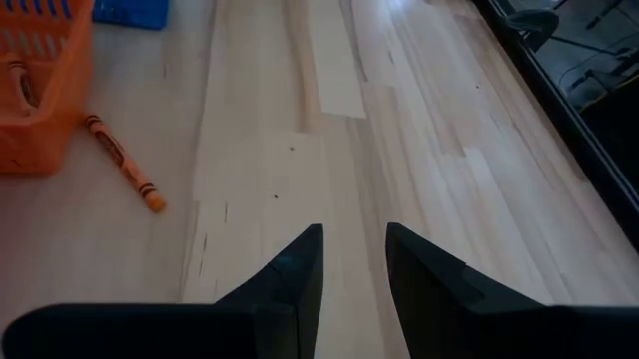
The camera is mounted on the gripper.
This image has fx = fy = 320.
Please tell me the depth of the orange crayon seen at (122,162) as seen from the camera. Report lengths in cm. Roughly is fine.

about 19cm

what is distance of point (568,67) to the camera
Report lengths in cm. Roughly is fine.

about 262cm

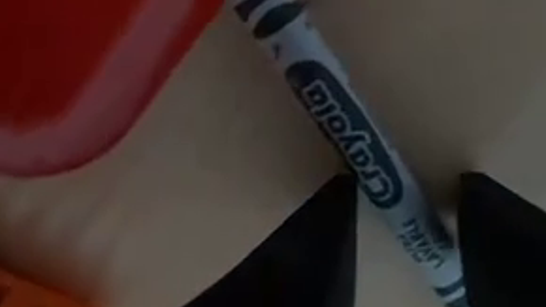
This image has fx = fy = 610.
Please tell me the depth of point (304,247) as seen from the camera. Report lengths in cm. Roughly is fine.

about 8cm

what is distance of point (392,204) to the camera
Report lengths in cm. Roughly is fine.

about 11cm

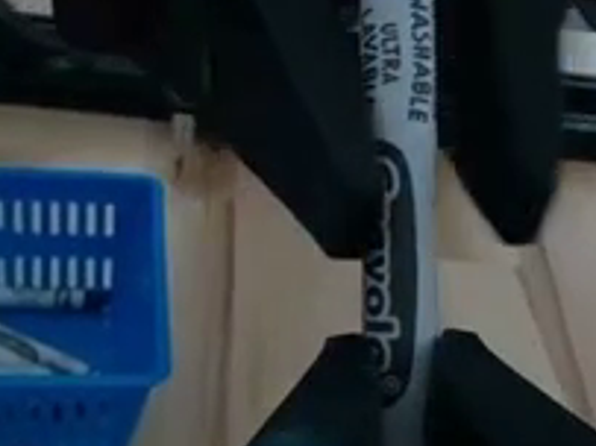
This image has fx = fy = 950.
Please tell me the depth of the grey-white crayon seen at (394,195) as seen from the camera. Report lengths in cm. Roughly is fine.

about 10cm

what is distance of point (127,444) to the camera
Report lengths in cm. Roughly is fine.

about 32cm

